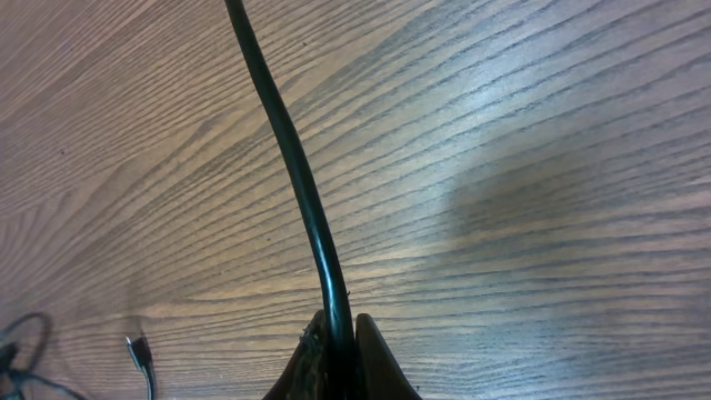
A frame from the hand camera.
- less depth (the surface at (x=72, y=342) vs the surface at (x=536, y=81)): the surface at (x=536, y=81)
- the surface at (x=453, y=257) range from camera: 19.9 cm
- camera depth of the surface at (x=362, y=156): 21.2 cm
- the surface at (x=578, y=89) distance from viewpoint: 16.6 cm
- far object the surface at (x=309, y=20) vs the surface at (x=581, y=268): the surface at (x=309, y=20)
